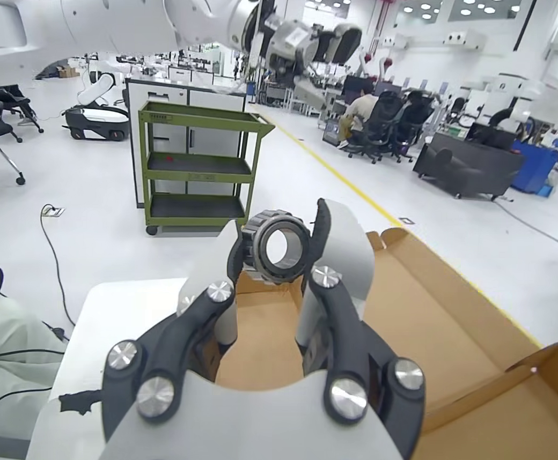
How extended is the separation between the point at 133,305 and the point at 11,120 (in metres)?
4.11

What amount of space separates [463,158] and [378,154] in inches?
45.81

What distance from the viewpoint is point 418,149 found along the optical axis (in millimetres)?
4370

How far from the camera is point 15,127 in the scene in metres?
2.65

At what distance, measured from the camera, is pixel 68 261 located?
126.7 centimetres

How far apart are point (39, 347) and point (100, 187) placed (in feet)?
5.65

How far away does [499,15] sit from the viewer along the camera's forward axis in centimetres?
465.5

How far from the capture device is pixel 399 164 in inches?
150.91

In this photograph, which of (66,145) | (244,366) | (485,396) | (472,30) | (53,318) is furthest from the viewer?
(472,30)

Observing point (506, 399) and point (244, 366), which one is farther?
point (244, 366)

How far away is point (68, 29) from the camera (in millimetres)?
303

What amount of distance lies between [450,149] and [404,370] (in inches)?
142.07

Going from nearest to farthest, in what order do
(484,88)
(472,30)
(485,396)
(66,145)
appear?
1. (485,396)
2. (66,145)
3. (484,88)
4. (472,30)

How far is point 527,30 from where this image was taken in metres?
4.36

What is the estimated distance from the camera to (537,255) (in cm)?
225.7

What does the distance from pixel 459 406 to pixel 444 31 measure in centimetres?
756.5

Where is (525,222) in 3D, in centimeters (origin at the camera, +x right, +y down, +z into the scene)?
(273.3, -7.7, 281.3)

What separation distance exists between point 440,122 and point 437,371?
4.65 meters

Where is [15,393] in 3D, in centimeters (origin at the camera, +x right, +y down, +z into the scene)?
(-55.2, 34.8, 47.1)

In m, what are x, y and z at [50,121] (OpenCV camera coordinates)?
(-2.992, -1.412, 2.998)

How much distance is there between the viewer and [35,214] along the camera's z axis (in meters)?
1.52

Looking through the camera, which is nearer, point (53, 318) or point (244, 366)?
point (244, 366)

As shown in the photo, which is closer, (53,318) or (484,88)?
(53,318)
